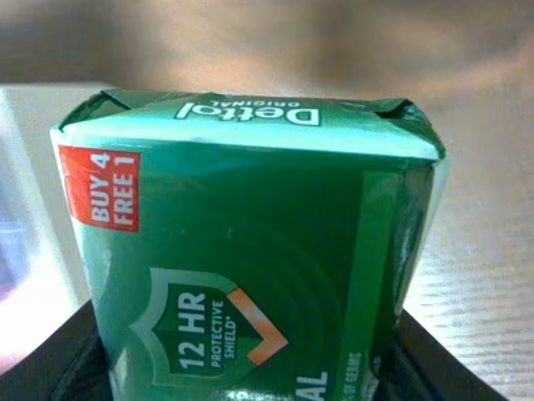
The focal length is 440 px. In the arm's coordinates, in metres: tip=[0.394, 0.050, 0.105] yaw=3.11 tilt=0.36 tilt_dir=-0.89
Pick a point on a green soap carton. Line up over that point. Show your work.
Green soap carton: pixel (252, 199)
Spot straight below the gripper: (245, 316)
Offset right in the image: about 0.009 m
Offset up in the image: about 0.035 m
Image right, in the arm's axes = (cos(yaw), sin(yaw)) = (cos(3.11), sin(3.11)) = (-1.000, 0.032)
Image up, in the arm's axes = (-sin(yaw), cos(yaw)) = (-0.032, -1.000)
Move = offset right * image right + offset up * image up = 0.009 * (-1.000, 0.032) + 0.035 * (-0.032, -1.000) = (-0.010, -0.035) m
Goal = tip + move = (0.394, 0.050) + (-0.010, -0.035) = (0.384, 0.015) m
Distance to move = sqrt((-0.010)^2 + (-0.035)^2) = 0.036 m
Already lined up (within 0.02 m)? 0.036 >= 0.02, so no
